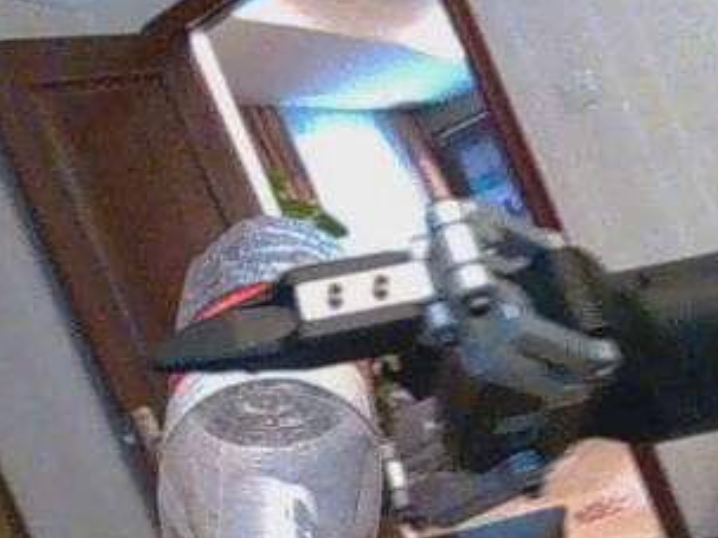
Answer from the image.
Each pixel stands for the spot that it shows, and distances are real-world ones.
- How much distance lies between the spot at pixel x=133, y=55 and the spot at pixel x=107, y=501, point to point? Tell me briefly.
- Best guess: 4.3 ft.
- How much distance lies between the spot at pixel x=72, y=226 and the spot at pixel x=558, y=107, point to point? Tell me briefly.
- Best guess: 4.2 ft.
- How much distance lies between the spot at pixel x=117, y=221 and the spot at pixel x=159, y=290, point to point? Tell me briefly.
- Best guess: 0.7 ft.
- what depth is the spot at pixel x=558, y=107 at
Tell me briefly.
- Depth: 8.2 ft.
